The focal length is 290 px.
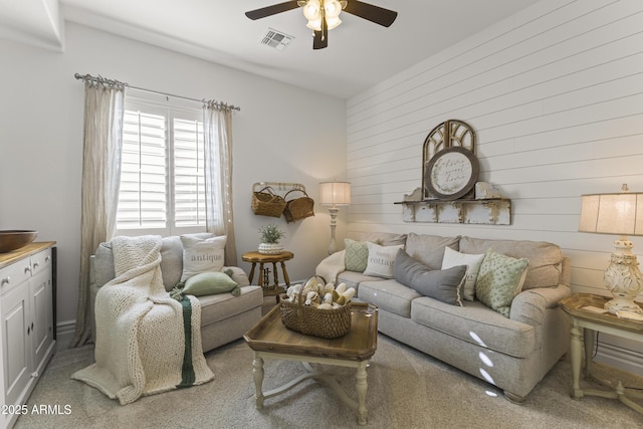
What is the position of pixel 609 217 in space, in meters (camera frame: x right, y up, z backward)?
(1.76, -0.02, -1.77)

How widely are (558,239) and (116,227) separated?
4.05 metres

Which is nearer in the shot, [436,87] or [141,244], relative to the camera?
[141,244]

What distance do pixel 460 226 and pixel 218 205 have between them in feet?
8.97

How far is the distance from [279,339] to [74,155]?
8.58ft

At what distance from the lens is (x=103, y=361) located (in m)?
2.13

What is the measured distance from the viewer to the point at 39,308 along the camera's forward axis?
214cm

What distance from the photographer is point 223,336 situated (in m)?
2.49

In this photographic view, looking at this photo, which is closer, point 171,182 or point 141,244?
point 141,244

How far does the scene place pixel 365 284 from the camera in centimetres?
293

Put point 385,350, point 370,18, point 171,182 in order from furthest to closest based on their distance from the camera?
point 171,182, point 385,350, point 370,18

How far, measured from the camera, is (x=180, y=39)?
302 centimetres

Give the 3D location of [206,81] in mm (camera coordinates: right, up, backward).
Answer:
(-1358, 1565, -3430)

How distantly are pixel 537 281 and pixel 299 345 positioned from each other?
1919 millimetres

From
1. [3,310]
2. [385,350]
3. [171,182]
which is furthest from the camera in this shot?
[171,182]

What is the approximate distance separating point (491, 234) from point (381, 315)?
137 centimetres

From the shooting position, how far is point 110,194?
9.14 ft

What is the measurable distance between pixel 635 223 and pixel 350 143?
136 inches

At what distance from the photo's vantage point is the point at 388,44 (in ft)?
10.3

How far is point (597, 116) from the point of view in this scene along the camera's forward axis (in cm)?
226

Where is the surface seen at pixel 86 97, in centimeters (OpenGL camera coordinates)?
(-218, 108, -270)

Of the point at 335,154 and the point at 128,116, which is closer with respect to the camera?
the point at 128,116

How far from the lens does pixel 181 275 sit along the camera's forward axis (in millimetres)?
2783
